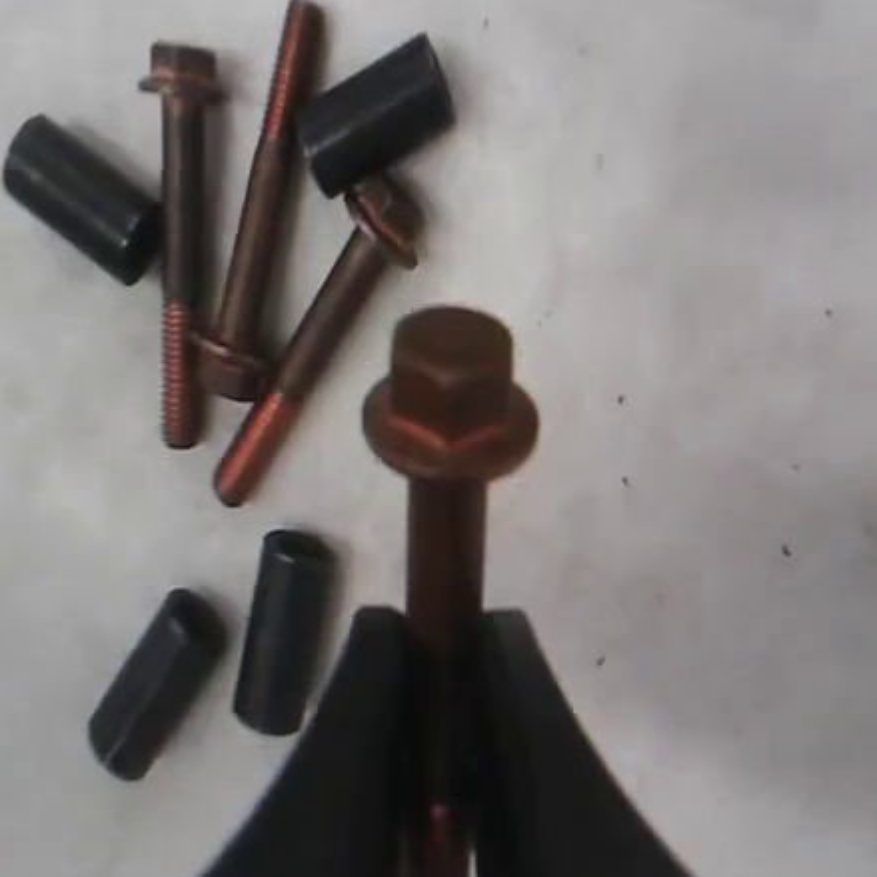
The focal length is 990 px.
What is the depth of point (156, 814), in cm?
25.3
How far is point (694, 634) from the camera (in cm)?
21.9
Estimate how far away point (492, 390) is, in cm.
8.8
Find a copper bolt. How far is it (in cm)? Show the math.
Pixel: (230, 360)
Opposite edges: (223, 393), (288, 7)
Size in pixels = sqrt((288 - 223)^2 + (393 - 7)^2) = 391 px
Actual size ≈ 8.3 cm
Distance from the camera = focal length * actual size / size in pixels = 990 * 8.3 / 391 = 21.0 cm
